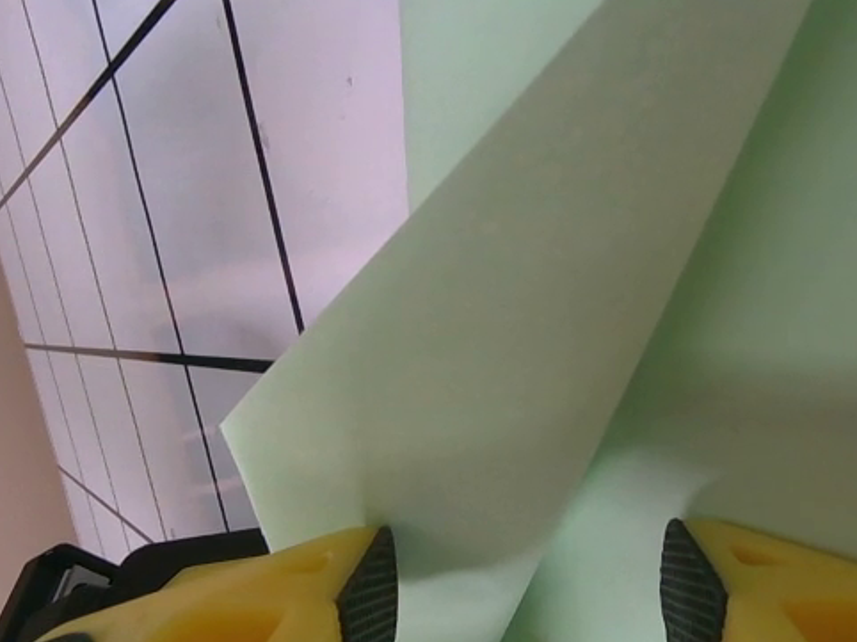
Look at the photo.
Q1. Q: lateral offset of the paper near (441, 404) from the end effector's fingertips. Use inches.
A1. 0.5in left

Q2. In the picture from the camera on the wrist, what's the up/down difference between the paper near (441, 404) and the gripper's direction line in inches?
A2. 0.6in up

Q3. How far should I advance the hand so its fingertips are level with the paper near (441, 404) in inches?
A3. ~0.6in

